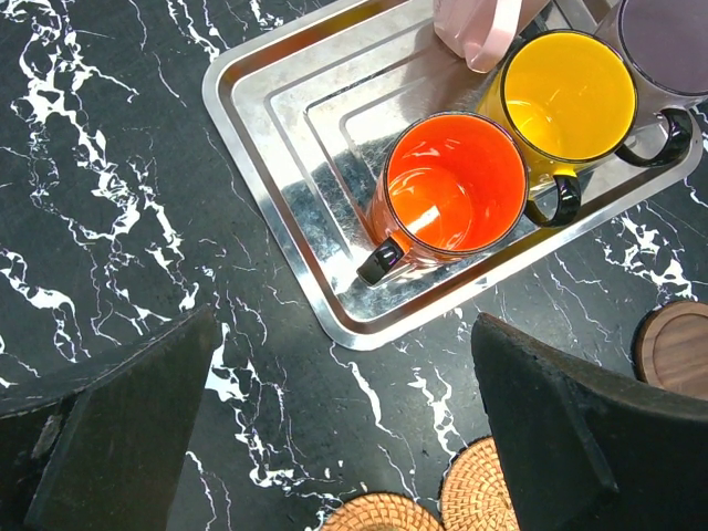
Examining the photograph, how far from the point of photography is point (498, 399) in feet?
0.404

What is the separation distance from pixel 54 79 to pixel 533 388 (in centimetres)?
40.5

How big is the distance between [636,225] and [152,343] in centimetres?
38.0

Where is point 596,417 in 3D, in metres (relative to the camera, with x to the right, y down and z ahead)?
(0.044, 0.026, 0.075)

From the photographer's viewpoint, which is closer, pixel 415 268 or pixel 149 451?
pixel 149 451

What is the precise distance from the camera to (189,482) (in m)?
0.309

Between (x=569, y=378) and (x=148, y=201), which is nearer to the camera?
(x=569, y=378)

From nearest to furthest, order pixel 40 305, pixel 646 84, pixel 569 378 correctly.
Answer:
1. pixel 569 378
2. pixel 646 84
3. pixel 40 305

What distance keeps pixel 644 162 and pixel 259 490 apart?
14.25 inches

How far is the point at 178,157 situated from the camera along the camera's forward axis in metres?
0.337

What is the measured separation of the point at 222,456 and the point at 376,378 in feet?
0.410

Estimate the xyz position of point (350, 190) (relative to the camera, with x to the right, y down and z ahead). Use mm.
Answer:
(3, -61, 341)

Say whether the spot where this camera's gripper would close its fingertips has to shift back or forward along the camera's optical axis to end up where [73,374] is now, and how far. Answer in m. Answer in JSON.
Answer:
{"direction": "back", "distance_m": 0.059}

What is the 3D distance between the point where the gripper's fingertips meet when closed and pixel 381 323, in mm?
181

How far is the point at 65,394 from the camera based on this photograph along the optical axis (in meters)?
0.077

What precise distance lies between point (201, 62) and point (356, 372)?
27.5 cm

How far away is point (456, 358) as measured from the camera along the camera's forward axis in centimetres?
33.1

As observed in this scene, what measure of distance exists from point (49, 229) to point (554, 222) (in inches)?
14.27

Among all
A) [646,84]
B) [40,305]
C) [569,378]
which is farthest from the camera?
[40,305]

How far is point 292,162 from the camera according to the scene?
0.341m

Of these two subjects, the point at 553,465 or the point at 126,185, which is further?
the point at 126,185

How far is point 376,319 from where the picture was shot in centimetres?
32.9

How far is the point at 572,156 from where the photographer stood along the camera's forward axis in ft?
1.048

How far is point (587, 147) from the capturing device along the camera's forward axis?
29.9 centimetres

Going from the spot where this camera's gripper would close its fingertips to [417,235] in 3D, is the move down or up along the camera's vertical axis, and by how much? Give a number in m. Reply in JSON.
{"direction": "up", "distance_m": 0.044}

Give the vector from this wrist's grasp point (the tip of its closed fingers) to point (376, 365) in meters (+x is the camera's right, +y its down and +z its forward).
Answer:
(0.025, 0.054, 0.178)

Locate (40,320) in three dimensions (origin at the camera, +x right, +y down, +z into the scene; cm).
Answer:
(-22.6, 3.8, 31.7)
